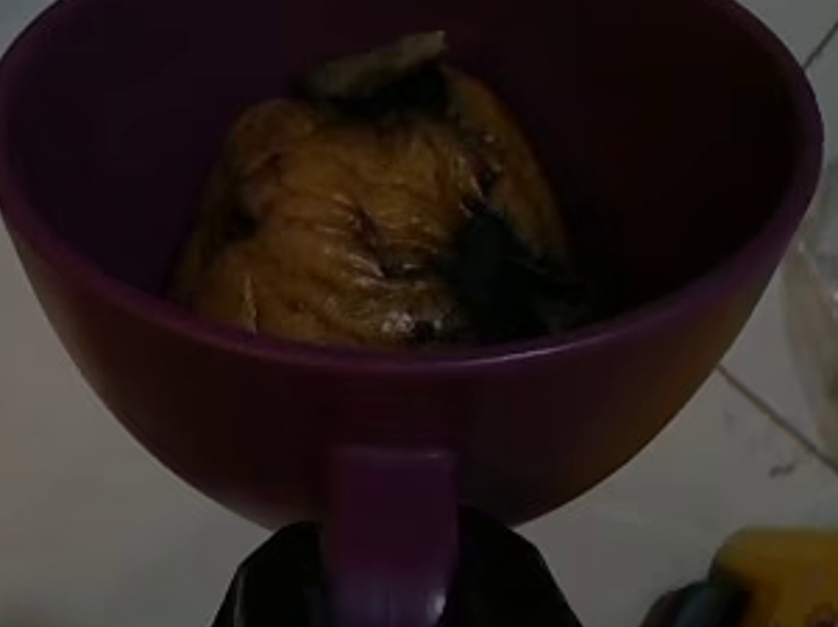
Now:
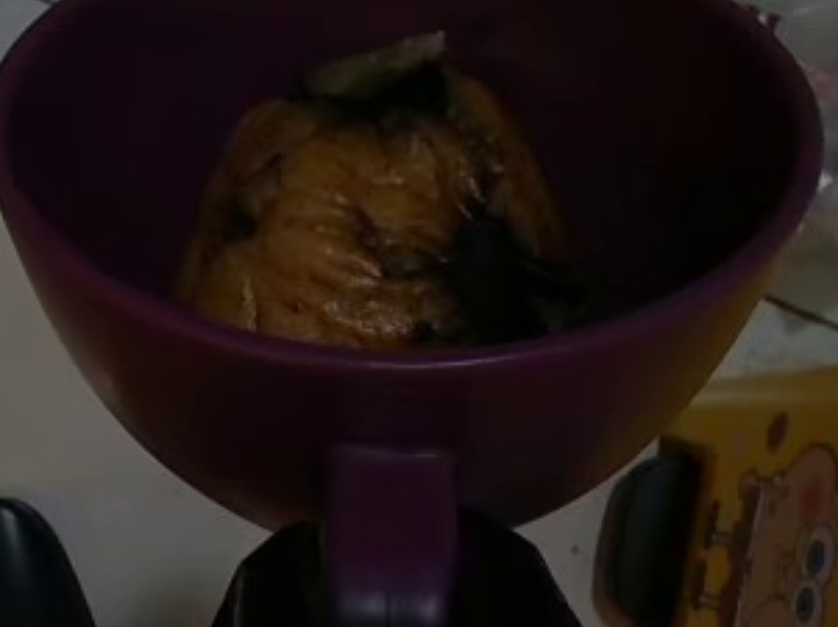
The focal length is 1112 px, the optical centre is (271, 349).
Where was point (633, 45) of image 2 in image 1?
moved
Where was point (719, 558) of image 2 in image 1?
out of view
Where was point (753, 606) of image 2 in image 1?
out of view
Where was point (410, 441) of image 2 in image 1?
on the gripper
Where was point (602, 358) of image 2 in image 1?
on the gripper
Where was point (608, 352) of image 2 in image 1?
on the gripper
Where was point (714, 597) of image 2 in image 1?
out of view
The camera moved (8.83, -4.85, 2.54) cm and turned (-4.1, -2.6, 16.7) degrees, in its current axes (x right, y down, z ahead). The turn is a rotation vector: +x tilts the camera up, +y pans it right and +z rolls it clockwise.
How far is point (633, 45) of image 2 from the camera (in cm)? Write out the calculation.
Same point in image 1: it moved, so can't triangulate
Estimated depth ~ 14.5 cm
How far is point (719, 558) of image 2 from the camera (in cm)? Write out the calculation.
Same point in image 1: out of view, so can't triangulate
Estimated depth ~ 47.4 cm
